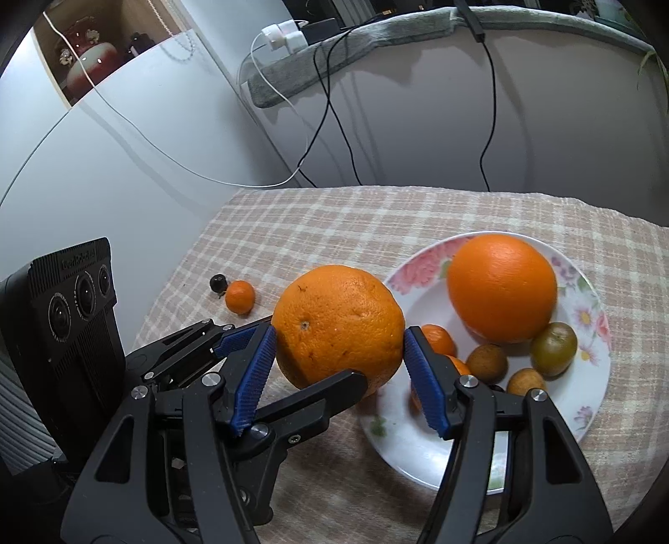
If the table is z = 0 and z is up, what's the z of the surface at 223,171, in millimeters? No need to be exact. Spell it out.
fifty-three millimetres
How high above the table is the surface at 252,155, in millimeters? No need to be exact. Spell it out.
thirty-one millimetres
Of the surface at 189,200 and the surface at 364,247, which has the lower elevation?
the surface at 364,247
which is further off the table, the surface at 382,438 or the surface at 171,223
the surface at 171,223
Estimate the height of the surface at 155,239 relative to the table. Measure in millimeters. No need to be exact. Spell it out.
sixty-eight millimetres
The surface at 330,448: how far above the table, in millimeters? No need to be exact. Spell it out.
zero millimetres
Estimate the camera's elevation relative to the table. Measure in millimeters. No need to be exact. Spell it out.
one hundred eighty-seven millimetres
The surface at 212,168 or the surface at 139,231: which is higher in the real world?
the surface at 139,231
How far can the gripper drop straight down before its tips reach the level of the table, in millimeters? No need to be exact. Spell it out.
seventy-four millimetres
